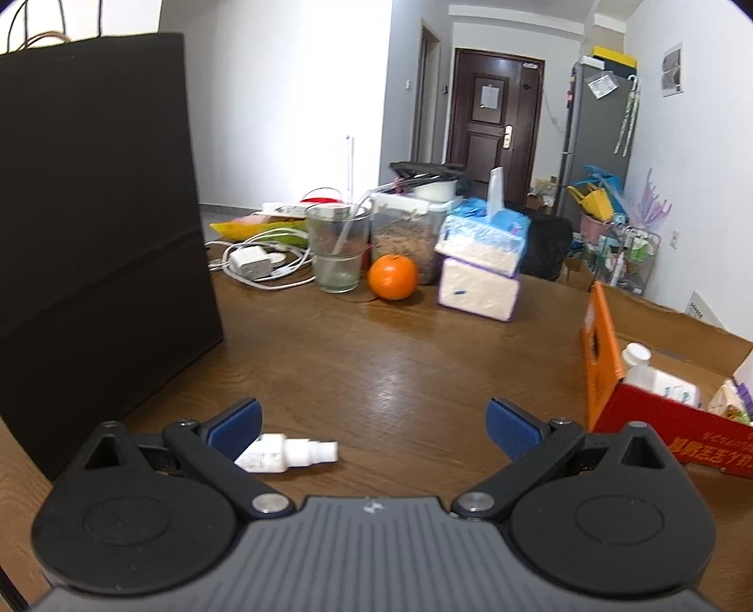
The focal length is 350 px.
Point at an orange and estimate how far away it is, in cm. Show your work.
Position in the image: (393, 275)
Edges: (368, 277), (418, 277)
Apparent size = 418 - 368 = 50 px
Real size ~ 6.4 cm
Distance = focal length * real size / apparent size = 350 * 6.4 / 50 = 44.8 cm
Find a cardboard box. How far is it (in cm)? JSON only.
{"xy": [576, 275], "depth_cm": 197.8}
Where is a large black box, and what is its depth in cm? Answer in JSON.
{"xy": [108, 307], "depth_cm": 22.1}
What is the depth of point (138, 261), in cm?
24.2
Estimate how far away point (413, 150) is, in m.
3.315
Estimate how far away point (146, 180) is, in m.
0.228
